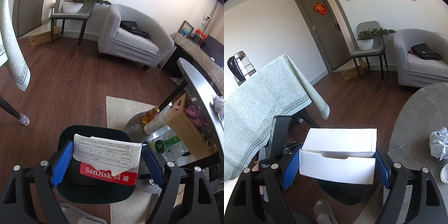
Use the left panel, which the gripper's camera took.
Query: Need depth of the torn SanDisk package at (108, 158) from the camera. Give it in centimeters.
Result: The torn SanDisk package at (108, 158) appears at a camera distance of 9.9 centimeters.
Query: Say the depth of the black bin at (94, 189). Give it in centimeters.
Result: In camera coordinates, the black bin at (94, 189) has a depth of 38.1 centimeters.
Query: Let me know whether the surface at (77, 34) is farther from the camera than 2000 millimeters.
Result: No
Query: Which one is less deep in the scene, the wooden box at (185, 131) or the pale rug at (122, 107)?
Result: Looking at the wooden box at (185, 131) and the pale rug at (122, 107), the camera sits closer to the wooden box.
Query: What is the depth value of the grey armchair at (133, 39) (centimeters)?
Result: The grey armchair at (133, 39) has a depth from the camera of 80.1 centimeters.
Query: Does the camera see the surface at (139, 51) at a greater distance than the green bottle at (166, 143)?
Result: Yes
